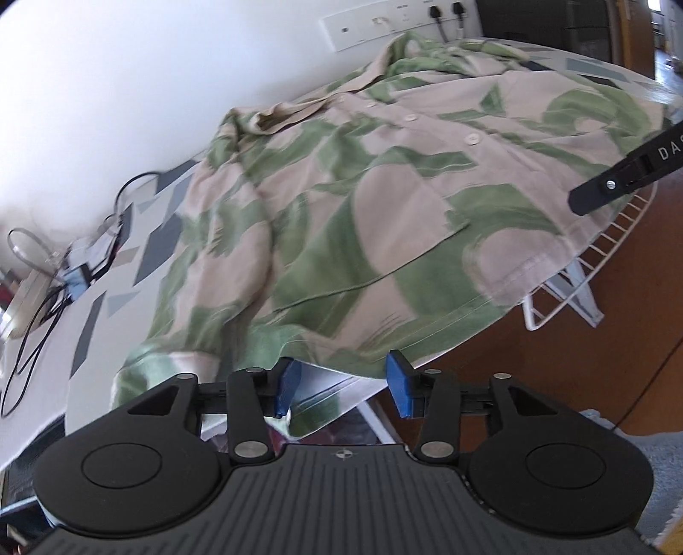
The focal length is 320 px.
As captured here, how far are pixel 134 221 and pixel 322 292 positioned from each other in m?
0.522

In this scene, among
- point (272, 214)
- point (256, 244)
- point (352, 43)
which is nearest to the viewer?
point (256, 244)

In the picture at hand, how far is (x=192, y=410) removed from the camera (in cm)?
7.6

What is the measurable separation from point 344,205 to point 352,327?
4.58 inches

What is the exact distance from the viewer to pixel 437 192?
23.1 cm

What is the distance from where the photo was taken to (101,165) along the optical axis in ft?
1.760

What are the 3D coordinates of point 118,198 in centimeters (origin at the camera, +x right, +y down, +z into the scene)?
(-52.6, -19.5, 59.4)

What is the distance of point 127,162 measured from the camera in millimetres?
566

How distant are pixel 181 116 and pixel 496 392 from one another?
74.2cm

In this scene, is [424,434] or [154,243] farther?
[154,243]

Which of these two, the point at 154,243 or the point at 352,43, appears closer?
the point at 154,243

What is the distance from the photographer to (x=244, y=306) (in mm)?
203

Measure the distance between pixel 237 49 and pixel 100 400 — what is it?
0.685 m

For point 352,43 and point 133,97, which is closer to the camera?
point 133,97

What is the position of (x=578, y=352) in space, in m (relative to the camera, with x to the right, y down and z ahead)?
(0.727, 0.220, 0.758)

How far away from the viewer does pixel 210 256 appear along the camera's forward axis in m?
0.272

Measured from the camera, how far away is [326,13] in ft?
1.743

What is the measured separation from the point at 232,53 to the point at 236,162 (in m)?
0.325

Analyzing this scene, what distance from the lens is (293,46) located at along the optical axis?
56.3 cm

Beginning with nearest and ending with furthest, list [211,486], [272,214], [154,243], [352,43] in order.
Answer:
[211,486] → [272,214] → [154,243] → [352,43]

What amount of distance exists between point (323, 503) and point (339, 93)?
1.843 feet

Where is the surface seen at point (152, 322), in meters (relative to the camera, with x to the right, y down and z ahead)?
(-0.188, 0.040, 0.273)

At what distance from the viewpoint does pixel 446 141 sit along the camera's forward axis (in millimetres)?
278
